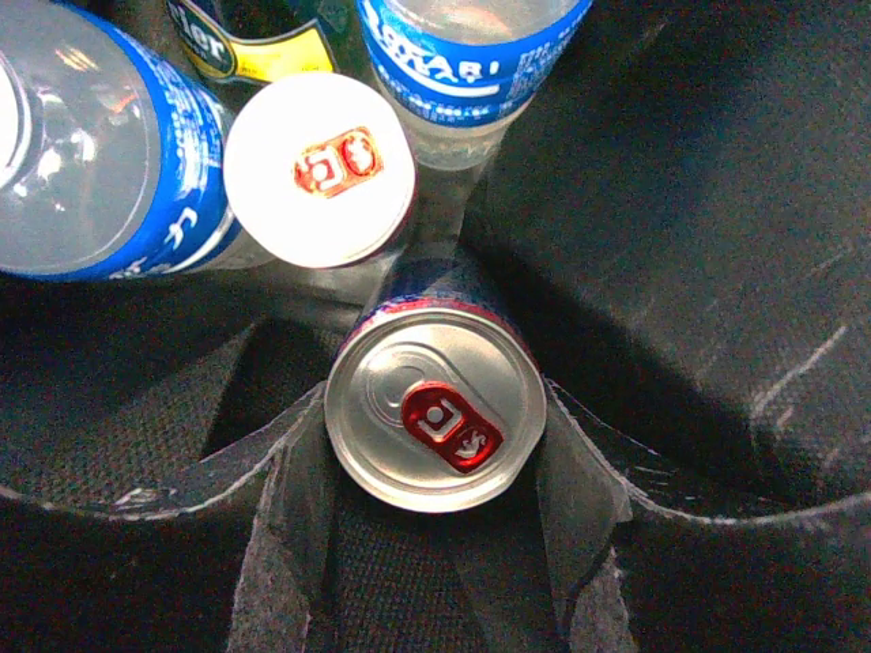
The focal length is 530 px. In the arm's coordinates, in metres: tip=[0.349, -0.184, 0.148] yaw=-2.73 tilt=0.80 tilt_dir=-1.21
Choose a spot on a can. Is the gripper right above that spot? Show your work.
Can: at (433, 402)
Where the gripper would land: (437, 395)
Offset right in the image ≈ -0.002 m
Offset up in the image ≈ 0.004 m
Image right, in the arm's axes = (cos(yaw), sin(yaw)) = (cos(-2.73), sin(-2.73)) = (-0.916, -0.400)
Image up, in the arm's axes = (-sin(yaw), cos(yaw)) = (0.400, -0.916)
Move = offset right × image right + offset up × image up = -0.002 × (-0.916, -0.400) + 0.004 × (0.400, -0.916) = (0.003, -0.003) m
Goal = tip + move = (0.349, -0.184) + (0.003, -0.003) = (0.352, -0.187) m
Distance to move = √(0.003² + (-0.003)²) = 0.004 m
Lined up (within 0.02 m)? 0.004 < 0.02, so yes
